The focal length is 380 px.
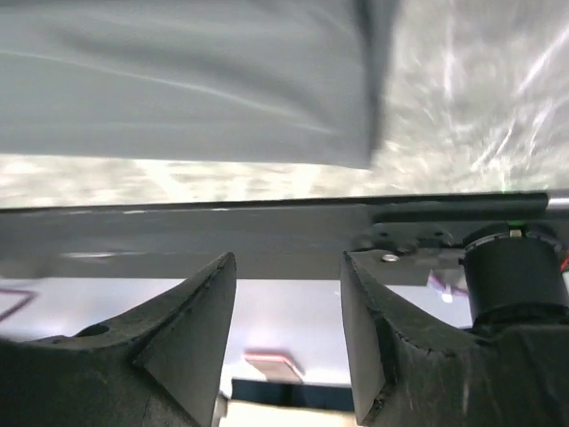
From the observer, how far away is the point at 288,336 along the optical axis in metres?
0.548

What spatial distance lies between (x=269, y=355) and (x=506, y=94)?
0.540 meters

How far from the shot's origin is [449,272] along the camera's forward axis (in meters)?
0.339

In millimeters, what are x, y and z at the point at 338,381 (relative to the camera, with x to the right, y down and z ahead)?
(103, 320, 716)

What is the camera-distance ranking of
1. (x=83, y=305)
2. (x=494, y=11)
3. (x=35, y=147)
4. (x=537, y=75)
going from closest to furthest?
(x=494, y=11)
(x=537, y=75)
(x=35, y=147)
(x=83, y=305)

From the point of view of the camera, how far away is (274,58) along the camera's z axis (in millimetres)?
193

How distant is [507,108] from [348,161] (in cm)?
9.4

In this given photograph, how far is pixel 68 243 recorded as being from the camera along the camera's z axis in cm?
38.8

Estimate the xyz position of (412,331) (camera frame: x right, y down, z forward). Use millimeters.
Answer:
(25, 23, 74)

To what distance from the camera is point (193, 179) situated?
28.1cm

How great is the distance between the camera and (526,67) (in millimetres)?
176

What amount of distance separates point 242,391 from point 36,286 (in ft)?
2.285

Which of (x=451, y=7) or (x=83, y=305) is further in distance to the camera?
(x=83, y=305)

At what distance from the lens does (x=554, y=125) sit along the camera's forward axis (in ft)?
0.655

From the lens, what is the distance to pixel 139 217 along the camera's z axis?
1.092 feet

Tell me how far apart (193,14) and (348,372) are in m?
0.633

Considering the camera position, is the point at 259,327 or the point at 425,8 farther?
the point at 259,327

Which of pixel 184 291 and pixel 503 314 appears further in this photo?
pixel 503 314

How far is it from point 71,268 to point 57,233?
7.3 centimetres

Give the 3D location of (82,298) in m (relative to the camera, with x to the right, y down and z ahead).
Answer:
(-0.269, 0.113, 0.514)

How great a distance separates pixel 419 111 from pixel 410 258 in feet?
0.484

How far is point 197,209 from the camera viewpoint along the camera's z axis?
12.29 inches

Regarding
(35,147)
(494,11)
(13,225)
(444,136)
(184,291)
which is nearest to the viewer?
(184,291)
